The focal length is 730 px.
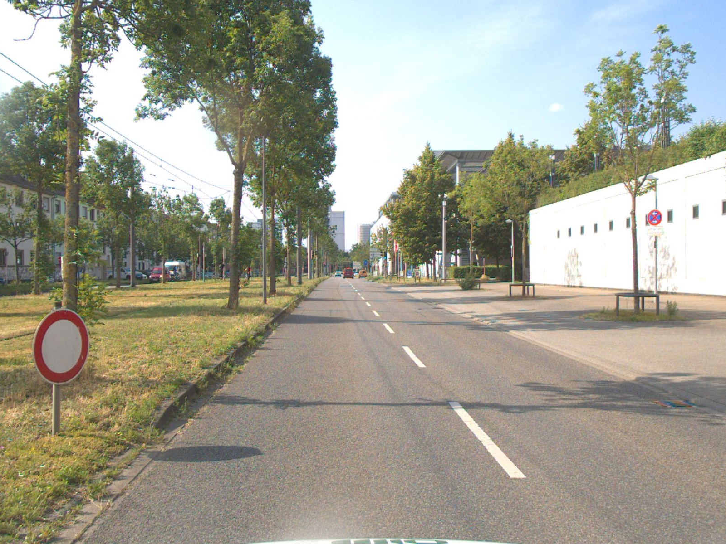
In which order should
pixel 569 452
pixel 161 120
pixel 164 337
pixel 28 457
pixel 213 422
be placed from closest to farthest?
pixel 28 457 → pixel 569 452 → pixel 213 422 → pixel 164 337 → pixel 161 120

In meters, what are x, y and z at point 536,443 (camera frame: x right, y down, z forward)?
(1.57, 1.49, 6.69)

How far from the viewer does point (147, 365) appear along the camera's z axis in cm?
973

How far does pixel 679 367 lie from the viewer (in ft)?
37.1

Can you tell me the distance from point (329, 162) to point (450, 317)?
499 inches

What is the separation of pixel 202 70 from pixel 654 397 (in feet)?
22.9

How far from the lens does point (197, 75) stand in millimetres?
9412

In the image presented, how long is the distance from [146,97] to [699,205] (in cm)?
2291

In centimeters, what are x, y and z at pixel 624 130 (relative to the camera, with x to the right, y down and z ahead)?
(777, -401, 2193)

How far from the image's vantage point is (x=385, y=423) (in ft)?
23.8

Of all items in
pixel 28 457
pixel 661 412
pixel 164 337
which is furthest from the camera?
pixel 164 337

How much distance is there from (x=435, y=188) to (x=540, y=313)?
1615 inches

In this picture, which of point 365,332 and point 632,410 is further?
point 365,332

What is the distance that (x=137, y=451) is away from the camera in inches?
227

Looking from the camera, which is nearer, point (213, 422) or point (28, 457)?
point (28, 457)

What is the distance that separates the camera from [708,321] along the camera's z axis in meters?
18.7

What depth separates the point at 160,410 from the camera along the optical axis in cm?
706

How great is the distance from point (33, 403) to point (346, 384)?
13.0 feet

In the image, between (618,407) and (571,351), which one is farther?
(571,351)

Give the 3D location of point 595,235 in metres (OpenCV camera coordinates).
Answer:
(13.70, -2.07, 43.44)

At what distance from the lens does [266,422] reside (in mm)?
7233

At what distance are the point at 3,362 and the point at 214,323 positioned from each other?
22.0 ft

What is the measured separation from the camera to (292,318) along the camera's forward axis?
2143 cm
